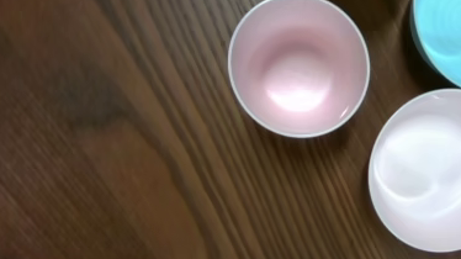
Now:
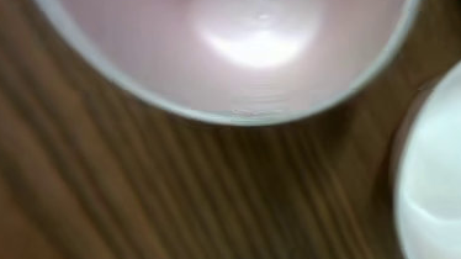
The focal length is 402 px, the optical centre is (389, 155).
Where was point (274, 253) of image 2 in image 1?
[304, 215]
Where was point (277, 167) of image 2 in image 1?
[307, 165]
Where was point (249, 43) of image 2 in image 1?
[293, 98]
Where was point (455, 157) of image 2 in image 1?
[410, 160]
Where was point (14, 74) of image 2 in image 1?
[177, 117]
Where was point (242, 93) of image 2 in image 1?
[290, 125]
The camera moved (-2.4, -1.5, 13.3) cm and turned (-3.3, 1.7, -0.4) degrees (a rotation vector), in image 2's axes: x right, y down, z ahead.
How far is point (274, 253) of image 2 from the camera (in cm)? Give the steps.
In image 1: (304, 215)
Lens distortion: small
Corrected for the turn = (304, 215) rotated by (3.3, -1.7, 0.4) degrees = (292, 191)
Shift in y = 191 - 253 = -62 px
Pixels from centre = 191 - 155 = 36 px
Depth = (focal length × move down - pixels from centre × move ahead) / shift = (402 × (-1.5) - 36 × 13.3) / (-62) = (-603 - 478.8) / (-62) = -1081.8 / (-62) = 17.4 cm
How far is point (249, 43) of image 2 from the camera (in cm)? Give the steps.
In image 1: (293, 98)
Lens distortion: small
Corrected for the turn = (293, 98) rotated by (3.3, -1.7, 0.4) degrees = (280, 73)
Shift in x = 280 - 249 = 31 px
Pixels from centre = 280 - 389 = -109 px
Depth = (focal length × move right - pixels from centre × move ahead) / shift = (402 × (-2.4) - (-109) × 13.3) / 31 = (-964.8 - (-1449.7)) / 31 = 484.9 / 31 = 15.6 cm
